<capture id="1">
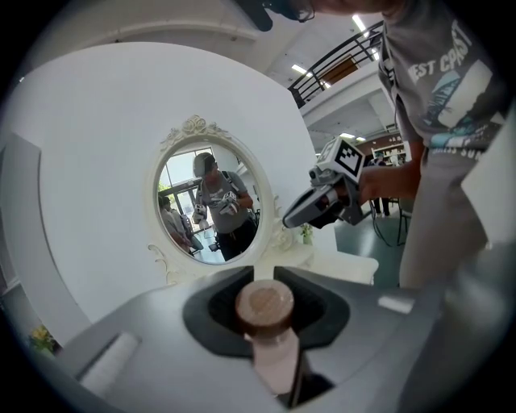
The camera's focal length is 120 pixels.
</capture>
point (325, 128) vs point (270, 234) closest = point (270, 234)
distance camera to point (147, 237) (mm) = 349
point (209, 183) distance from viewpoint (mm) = 532
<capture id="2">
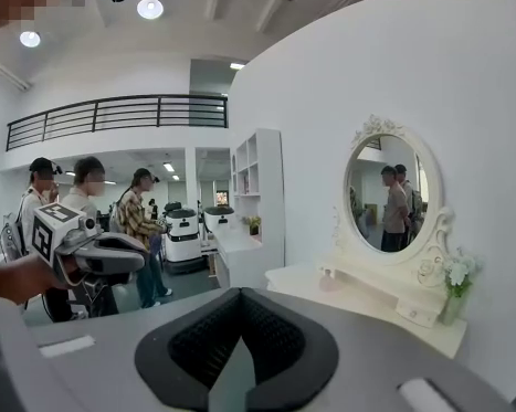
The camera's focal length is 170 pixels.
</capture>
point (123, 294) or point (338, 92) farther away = point (123, 294)
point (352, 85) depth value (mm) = 790
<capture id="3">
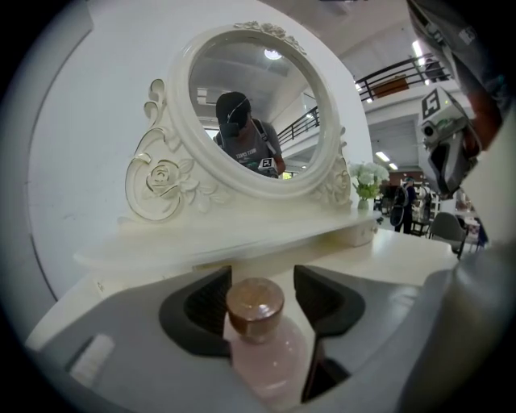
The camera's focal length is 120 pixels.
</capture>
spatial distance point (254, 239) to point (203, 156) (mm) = 180
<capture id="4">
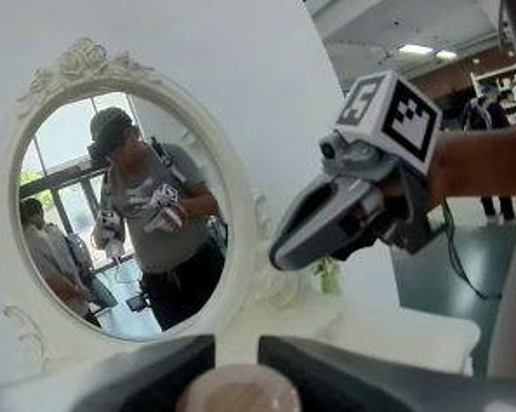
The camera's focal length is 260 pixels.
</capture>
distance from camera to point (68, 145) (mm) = 466
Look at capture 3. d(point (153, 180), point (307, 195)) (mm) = 369
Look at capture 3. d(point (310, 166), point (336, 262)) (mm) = 293
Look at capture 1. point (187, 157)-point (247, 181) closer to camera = point (187, 157)
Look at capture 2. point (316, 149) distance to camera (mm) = 1166
